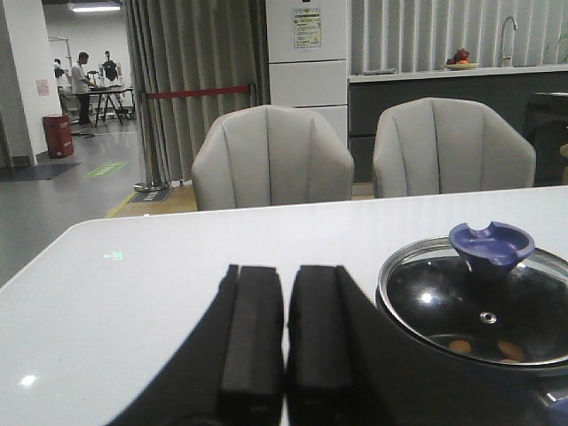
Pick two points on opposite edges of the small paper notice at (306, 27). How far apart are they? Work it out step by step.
Physical span ≈ 18.5 cm
Edge pixels: (294, 27), (320, 27)
Apparent span = 320 - 294 = 26 px
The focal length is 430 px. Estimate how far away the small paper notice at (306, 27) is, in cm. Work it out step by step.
Depth = focal length · physical span / apparent span = 430 · 18.5 / 26 = 306.0 cm
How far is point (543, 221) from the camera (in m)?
0.748
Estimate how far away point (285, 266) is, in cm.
62.8
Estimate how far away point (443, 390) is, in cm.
7.4
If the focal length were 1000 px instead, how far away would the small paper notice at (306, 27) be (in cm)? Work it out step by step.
Depth = focal length · physical span / apparent span = 1000 · 18.5 / 26 = 711.5 cm
